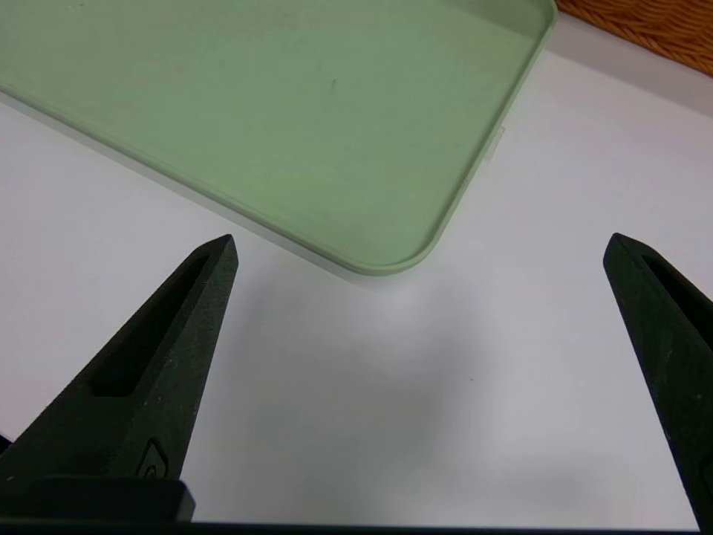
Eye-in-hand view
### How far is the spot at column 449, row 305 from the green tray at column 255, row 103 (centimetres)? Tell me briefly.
Around 17.3 cm.

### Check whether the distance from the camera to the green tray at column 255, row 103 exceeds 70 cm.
No

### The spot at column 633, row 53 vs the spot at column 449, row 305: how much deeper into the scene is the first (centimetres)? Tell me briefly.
Looks like 8.6 cm.

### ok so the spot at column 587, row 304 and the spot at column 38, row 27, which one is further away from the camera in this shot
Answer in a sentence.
I think the spot at column 38, row 27.

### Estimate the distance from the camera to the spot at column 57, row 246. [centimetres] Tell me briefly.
Around 26.0 cm.

